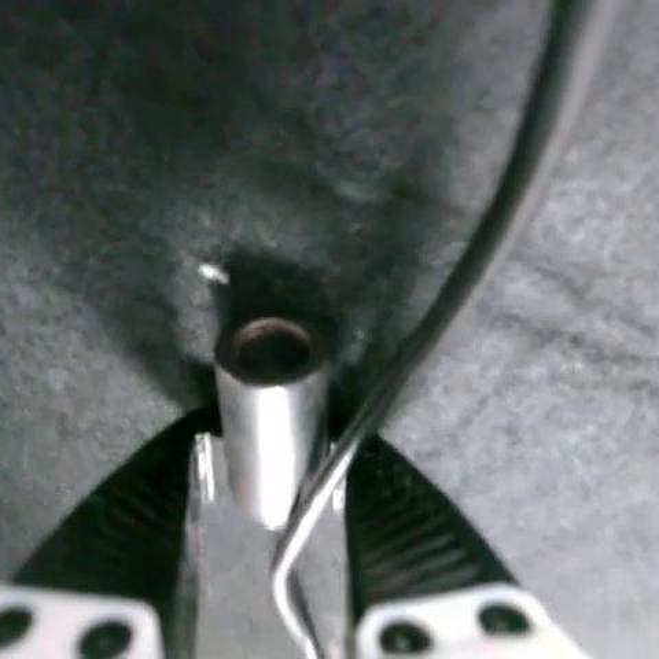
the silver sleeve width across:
1.9 cm
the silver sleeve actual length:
4.1 cm
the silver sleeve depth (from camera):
10.2 cm
